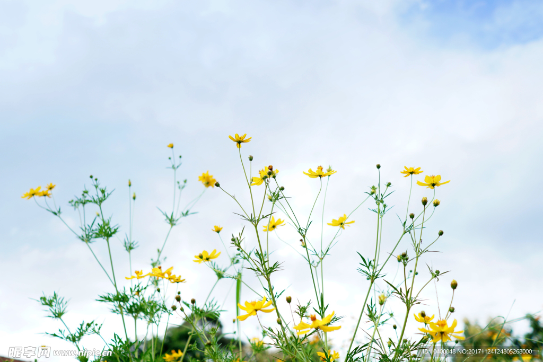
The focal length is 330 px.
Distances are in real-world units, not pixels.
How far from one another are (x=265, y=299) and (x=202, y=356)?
1599 mm

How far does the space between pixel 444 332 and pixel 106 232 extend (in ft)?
9.18

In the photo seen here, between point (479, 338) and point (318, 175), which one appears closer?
point (318, 175)

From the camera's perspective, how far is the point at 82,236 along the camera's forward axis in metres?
3.11

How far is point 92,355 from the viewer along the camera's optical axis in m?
2.50

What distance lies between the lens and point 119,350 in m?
2.28

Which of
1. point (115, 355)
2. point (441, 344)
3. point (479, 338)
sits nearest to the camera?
point (441, 344)

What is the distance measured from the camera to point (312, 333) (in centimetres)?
162

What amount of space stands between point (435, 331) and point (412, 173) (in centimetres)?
125

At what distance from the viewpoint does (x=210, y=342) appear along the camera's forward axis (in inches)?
84.9

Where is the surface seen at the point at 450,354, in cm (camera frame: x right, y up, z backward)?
(113, -109, -206)

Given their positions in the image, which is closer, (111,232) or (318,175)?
(318,175)

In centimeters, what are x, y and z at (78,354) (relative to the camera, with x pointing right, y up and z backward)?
(-152, -137, -257)

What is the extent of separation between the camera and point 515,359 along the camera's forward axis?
3.14 meters

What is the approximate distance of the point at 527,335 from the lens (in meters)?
5.49

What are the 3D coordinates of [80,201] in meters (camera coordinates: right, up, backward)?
(-1.98, -0.21, -3.39)

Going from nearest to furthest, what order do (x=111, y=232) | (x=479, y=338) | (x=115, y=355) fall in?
(x=115, y=355) < (x=111, y=232) < (x=479, y=338)

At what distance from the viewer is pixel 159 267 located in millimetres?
2643

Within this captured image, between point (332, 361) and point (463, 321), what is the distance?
6.86 m

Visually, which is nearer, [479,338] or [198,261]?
[198,261]

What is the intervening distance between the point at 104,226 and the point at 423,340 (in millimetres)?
2728

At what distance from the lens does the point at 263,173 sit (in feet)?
7.41

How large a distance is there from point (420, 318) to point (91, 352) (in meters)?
2.41
